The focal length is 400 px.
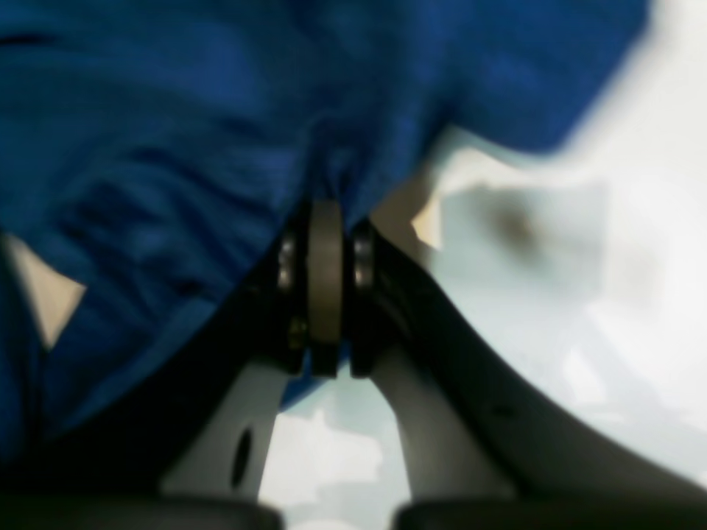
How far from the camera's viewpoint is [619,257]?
0.106 meters

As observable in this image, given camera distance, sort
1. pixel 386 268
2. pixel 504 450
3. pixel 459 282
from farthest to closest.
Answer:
pixel 459 282 > pixel 386 268 > pixel 504 450

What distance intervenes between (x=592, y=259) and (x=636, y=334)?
0.024 meters

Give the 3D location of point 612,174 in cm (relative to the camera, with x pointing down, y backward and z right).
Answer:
(-2.2, -10.0, 6.2)

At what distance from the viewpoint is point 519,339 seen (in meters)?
0.121

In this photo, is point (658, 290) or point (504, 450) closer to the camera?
point (504, 450)

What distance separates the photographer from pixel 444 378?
0.062 m

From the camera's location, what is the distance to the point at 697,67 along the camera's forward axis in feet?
0.288

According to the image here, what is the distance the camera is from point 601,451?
0.166 feet

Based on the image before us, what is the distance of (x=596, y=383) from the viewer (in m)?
0.118

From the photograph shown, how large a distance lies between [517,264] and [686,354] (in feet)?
0.158

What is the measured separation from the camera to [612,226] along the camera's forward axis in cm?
10.4

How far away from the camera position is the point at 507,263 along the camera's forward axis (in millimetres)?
115

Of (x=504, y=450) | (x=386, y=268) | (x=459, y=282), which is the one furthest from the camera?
(x=459, y=282)

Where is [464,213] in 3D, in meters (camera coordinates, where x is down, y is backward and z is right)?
(-0.014, -0.114, 0.031)

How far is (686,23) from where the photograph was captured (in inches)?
3.40

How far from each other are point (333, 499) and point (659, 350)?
131 millimetres

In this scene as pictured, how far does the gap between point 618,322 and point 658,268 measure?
0.68 inches

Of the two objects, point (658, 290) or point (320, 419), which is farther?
point (320, 419)

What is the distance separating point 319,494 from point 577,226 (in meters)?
0.143

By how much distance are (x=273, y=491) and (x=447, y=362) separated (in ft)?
0.494

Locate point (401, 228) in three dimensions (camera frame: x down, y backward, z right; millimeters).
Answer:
(-11, -117, 14)

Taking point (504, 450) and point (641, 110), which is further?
point (641, 110)
